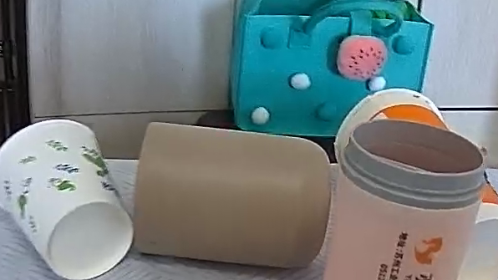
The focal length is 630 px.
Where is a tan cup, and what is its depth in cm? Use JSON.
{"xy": [215, 195], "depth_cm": 32.4}
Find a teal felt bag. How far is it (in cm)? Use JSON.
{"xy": [308, 55], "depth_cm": 87.1}
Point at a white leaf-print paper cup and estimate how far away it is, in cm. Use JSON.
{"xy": [48, 176], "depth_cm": 31.9}
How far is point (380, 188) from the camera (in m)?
0.23
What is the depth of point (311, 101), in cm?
91.4
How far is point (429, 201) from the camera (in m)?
0.23
